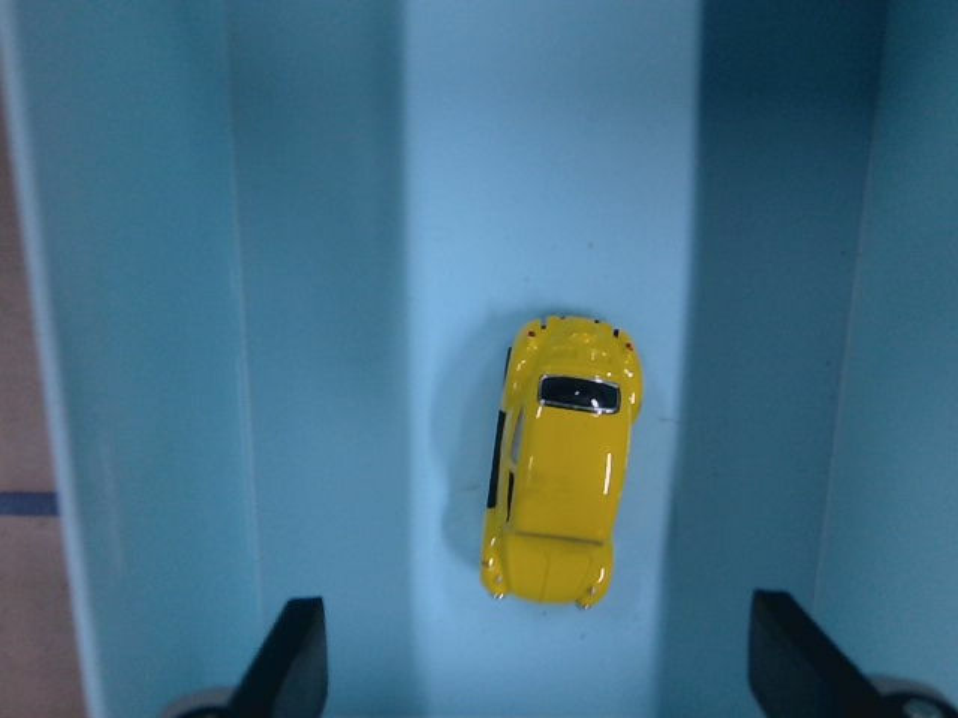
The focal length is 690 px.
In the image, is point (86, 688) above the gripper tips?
No.

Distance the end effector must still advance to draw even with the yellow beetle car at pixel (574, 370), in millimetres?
Roughly 66 mm.

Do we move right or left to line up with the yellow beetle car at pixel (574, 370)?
Right.

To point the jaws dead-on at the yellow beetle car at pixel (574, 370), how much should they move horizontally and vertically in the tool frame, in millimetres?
17 mm right, 49 mm up.

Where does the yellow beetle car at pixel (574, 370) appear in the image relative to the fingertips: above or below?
Above.

